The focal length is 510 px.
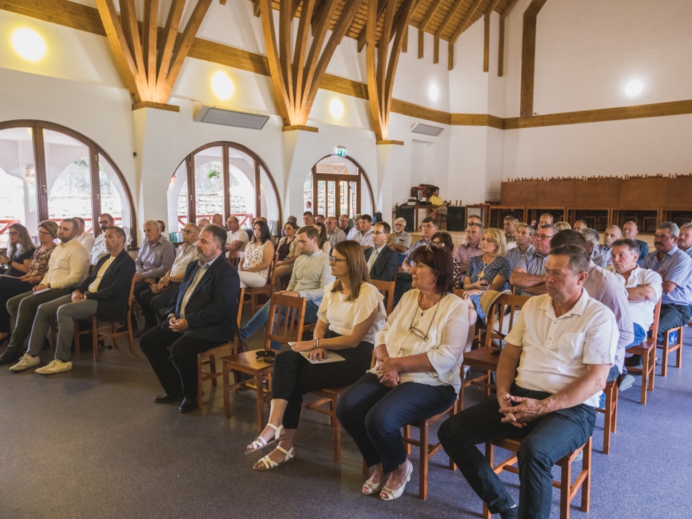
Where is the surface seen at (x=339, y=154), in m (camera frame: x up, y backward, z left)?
(2.33, -11.26, 0.13)

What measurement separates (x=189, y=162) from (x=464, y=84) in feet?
26.8

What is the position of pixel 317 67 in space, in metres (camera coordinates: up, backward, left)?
(3.80, -10.04, 0.56)

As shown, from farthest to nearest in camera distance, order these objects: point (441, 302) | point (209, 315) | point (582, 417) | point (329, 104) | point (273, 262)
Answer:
point (329, 104)
point (273, 262)
point (209, 315)
point (441, 302)
point (582, 417)

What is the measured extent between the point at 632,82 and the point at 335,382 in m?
13.0

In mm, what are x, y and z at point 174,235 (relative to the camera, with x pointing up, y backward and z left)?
(412, -8761, 2943)

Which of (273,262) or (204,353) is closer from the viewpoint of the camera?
(204,353)

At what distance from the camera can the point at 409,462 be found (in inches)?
102

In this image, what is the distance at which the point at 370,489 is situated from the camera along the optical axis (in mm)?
2514

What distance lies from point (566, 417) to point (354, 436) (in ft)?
3.24

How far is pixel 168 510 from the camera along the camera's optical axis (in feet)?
7.90

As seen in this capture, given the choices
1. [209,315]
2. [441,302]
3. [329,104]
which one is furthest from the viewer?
[329,104]

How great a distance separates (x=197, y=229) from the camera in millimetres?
5005

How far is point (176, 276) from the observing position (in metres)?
5.31

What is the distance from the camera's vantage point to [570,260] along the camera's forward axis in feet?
7.27

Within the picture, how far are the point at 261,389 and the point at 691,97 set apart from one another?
42.7 ft

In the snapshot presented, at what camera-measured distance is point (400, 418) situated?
7.70 ft

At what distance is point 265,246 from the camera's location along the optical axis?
19.1 feet

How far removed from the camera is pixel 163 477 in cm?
270

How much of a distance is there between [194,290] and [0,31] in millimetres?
5332

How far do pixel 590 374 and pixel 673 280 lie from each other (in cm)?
269

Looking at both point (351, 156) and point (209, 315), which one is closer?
point (209, 315)

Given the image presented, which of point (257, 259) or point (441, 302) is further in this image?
point (257, 259)
